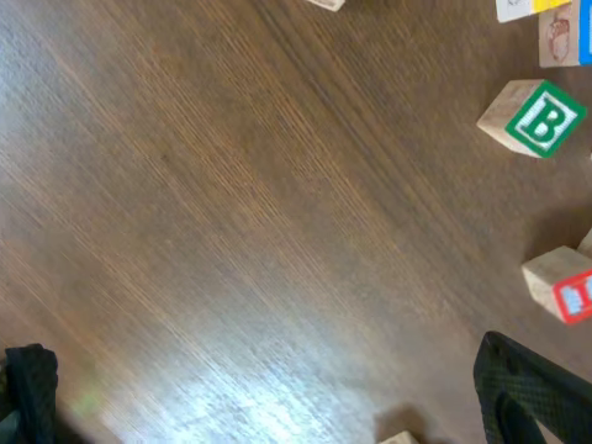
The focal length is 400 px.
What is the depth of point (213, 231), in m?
0.27
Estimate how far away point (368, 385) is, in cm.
30.1
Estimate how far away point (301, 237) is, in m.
0.27
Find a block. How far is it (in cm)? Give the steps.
Pixel: (533, 116)
Endpoints: (500, 93), (562, 141)
Size in pixels = √((562 − 500)² + (141 − 93)²) = 78 px
Physical size ≈ 4.1 cm
Depth = focal length × physical size / size in pixels = 400 × 4.1 / 78 = 21.0 cm
